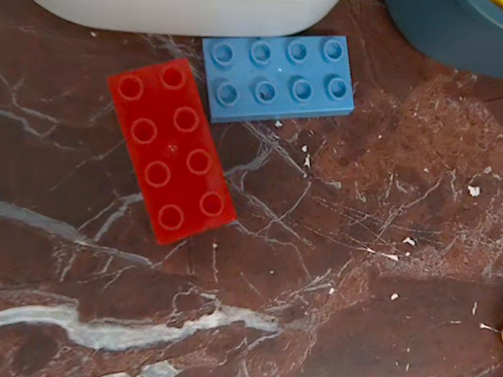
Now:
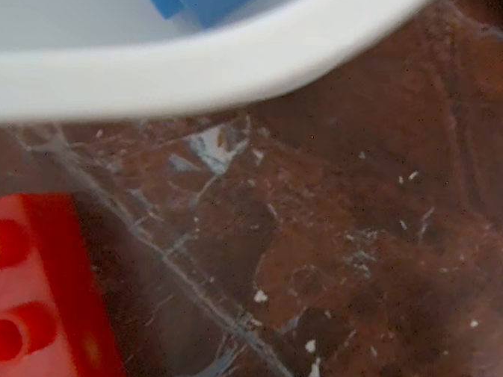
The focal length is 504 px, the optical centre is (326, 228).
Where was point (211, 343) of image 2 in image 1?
[254, 147]
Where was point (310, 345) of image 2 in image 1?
[304, 148]
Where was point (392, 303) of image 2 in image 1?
[342, 126]
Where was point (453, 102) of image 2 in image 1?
[362, 33]
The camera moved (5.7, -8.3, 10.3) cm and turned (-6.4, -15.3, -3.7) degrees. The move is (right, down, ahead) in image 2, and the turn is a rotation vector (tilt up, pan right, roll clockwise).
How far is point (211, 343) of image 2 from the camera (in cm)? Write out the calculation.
Match in image 1: (254, 147)
Lens distortion: small, but non-square pixels can throw off triangulation
Depth ≈ 11.5 cm
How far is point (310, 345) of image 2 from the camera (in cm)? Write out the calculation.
Match in image 1: (304, 148)
Lens distortion: small, but non-square pixels can throw off triangulation
Depth ≈ 11.5 cm
